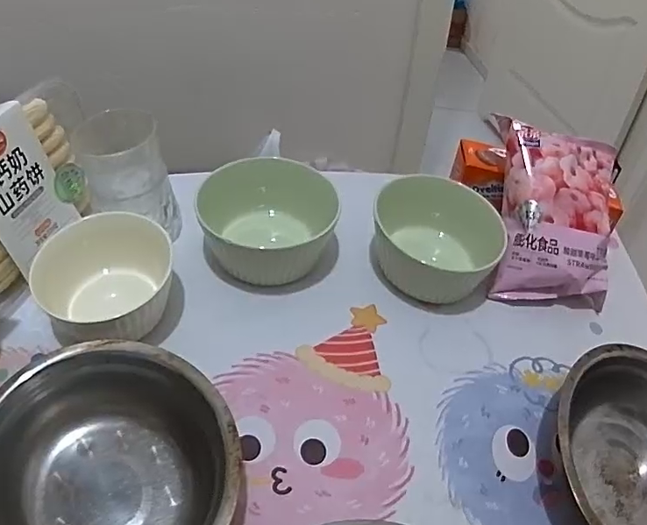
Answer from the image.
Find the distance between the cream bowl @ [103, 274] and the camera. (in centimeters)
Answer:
43.5 centimeters
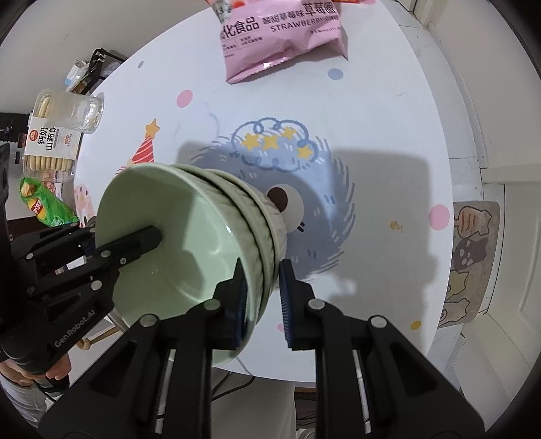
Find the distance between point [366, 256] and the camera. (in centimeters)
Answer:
16.5 centimeters
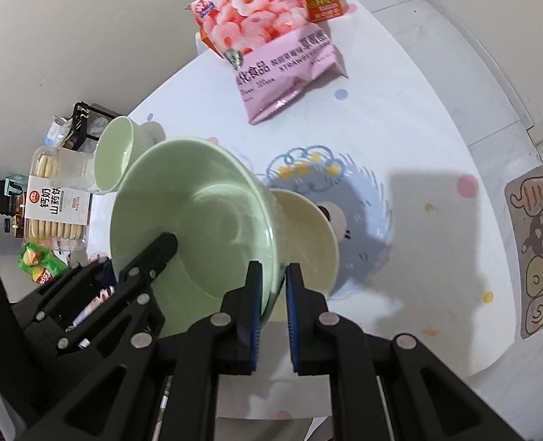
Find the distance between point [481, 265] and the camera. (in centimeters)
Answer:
18.4 centimeters
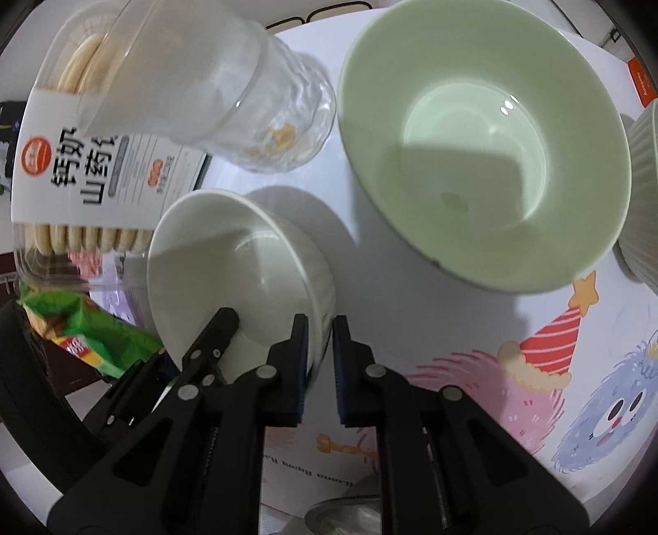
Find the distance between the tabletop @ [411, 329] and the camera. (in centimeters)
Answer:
12.7 centimeters
